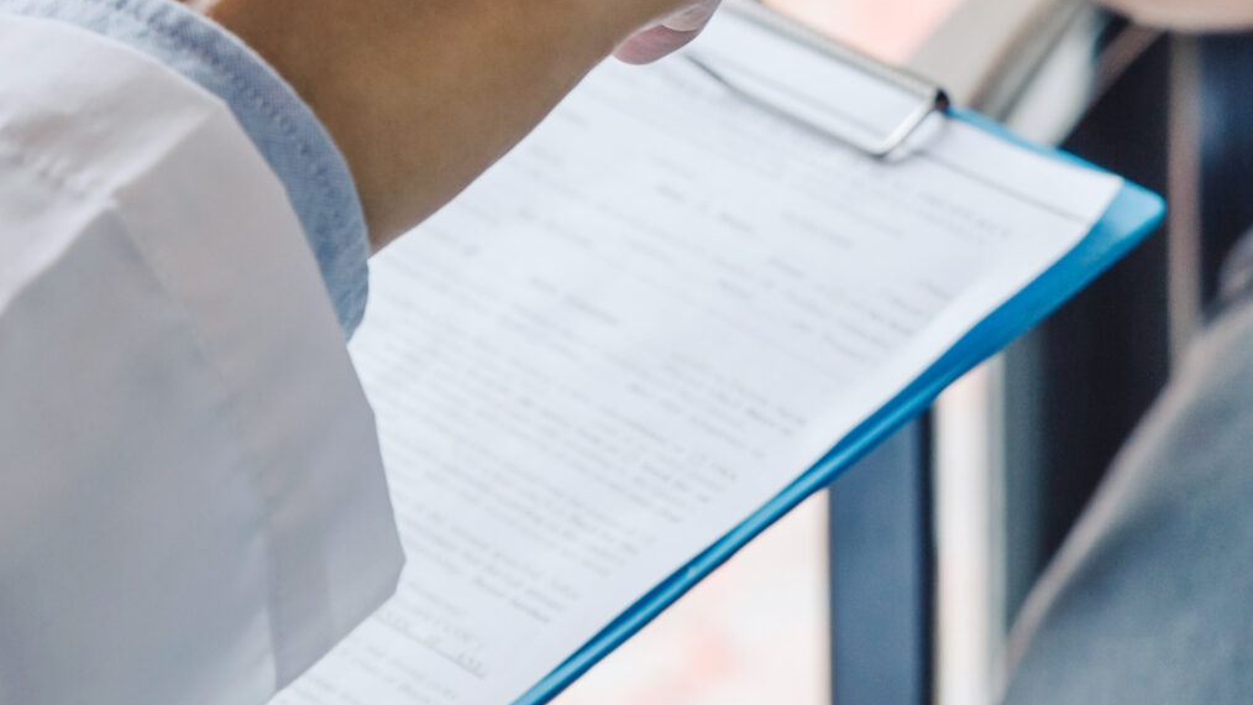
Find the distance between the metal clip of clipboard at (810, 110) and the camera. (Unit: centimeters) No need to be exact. Roughly 80 cm.
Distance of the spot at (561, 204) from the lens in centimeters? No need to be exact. Roughly 80 cm.
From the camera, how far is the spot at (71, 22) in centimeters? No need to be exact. Roughly 60 cm.
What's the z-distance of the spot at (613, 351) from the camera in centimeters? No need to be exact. Roughly 76 cm.
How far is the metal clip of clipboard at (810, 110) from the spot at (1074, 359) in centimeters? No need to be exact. Roughly 38 cm.
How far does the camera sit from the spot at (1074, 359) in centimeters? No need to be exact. Roughly 116 cm.
